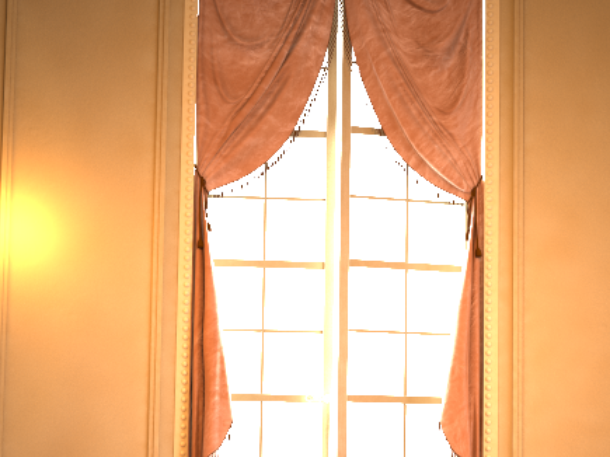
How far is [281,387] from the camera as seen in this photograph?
570 cm

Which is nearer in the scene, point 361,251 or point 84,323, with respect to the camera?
point 84,323

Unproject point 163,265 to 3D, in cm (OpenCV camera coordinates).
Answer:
(-62, 17, 548)

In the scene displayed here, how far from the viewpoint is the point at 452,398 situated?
213 inches

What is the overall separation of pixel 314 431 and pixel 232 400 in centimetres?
41

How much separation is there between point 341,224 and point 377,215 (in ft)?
0.62

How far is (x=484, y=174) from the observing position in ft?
18.6

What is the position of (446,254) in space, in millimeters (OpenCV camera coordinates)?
(665, 122, 5836)

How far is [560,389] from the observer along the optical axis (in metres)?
5.42

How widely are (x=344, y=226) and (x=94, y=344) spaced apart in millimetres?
1254

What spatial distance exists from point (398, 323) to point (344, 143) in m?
0.86

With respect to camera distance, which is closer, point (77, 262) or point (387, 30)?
point (77, 262)

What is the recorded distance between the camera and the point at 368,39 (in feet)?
19.0

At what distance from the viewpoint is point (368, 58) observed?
5801 millimetres

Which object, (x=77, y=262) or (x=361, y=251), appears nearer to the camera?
(x=77, y=262)

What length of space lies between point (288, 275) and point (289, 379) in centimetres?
48

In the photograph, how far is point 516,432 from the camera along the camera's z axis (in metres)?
5.40

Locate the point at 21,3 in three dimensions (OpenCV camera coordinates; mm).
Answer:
(-1190, -937, 5458)

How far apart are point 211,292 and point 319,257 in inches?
25.5

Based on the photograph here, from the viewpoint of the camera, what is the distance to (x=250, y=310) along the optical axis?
576 centimetres

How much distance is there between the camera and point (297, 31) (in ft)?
19.0
